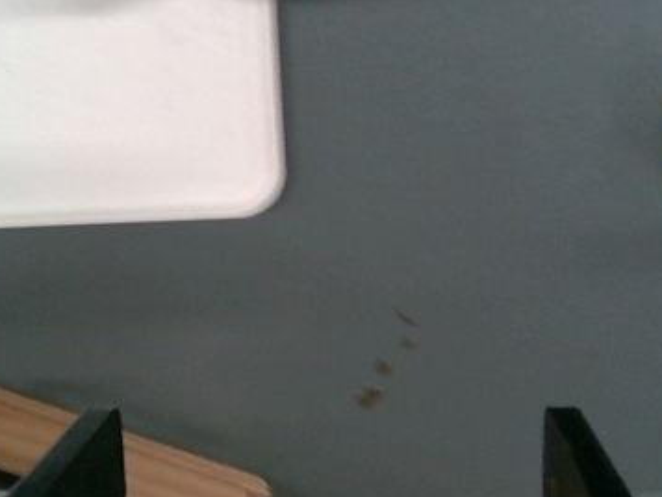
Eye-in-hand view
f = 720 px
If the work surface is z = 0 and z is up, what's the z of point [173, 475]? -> Its height is 0.034 metres.
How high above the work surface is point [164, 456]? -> It's 0.016 metres up.
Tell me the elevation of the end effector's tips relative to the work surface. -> The drop is 0.370 metres.
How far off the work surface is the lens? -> It's 0.507 metres up.
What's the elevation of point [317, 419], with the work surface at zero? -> It's 0.000 metres up.
